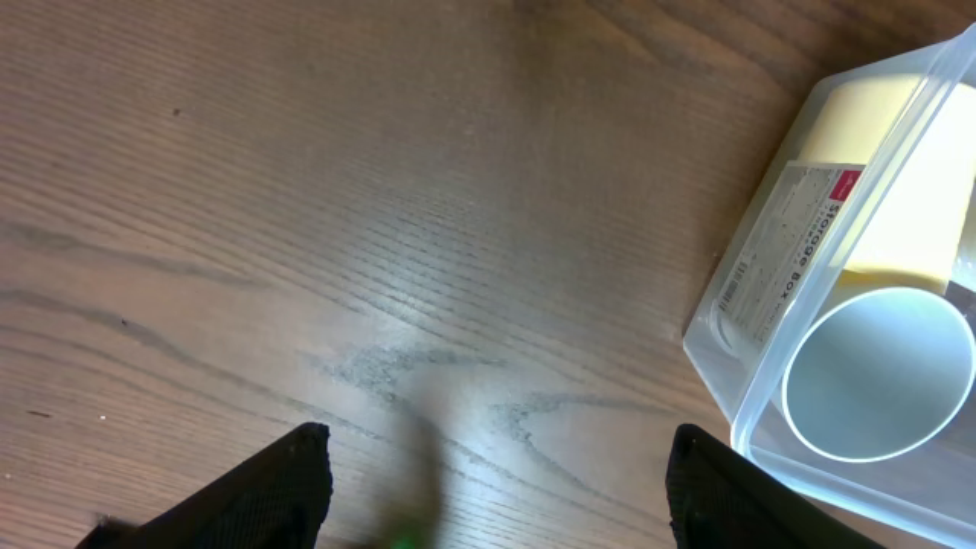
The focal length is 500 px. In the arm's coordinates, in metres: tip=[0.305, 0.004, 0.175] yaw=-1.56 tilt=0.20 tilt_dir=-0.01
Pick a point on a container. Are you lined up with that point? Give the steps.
Container: at (909, 490)
Where the gripper would land: (488, 251)
Gap right in the image ≈ 0.199 m
Gap up in the image ≈ -0.097 m
Image right, in the arm's axes = (cos(yaw), sin(yaw)) = (cos(-1.56), sin(-1.56)) = (0.011, -1.000)
Image up, in the arm's axes = (-sin(yaw), cos(yaw)) = (1.000, 0.011)
Move = gap right × image right + gap up × image up = 0.199 × (0.011, -1.000) + (-0.097) × (1.000, 0.011) = (-0.095, -0.200) m
Goal = tip + move = (0.305, 0.004) + (-0.095, -0.200) = (0.210, -0.196) m
Length of the move = √((-0.095)² + (-0.200)²) = 0.221 m
Lined up (within 0.02 m)? 0.221 ≥ 0.02, so no
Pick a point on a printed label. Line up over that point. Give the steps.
Printed label: at (815, 185)
Where the gripper would land: (488, 251)
Gap right in the image ≈ 0.137 m
Gap up in the image ≈ 0.043 m
Image right, in the arm's axes = (cos(yaw), sin(yaw)) = (cos(-1.56), sin(-1.56)) = (0.011, -1.000)
Image up, in the arm's axes = (-sin(yaw), cos(yaw)) = (1.000, 0.011)
Move = gap right × image right + gap up × image up = 0.137 × (0.011, -1.000) + 0.043 × (1.000, 0.011) = (0.045, -0.137) m
Goal = tip + move = (0.305, 0.004) + (0.045, -0.137) = (0.350, -0.133) m
Length of the move = √(0.045² + (-0.137)²) = 0.144 m
Already lined up (within 0.02 m)? 0.144 ≥ 0.02, so no
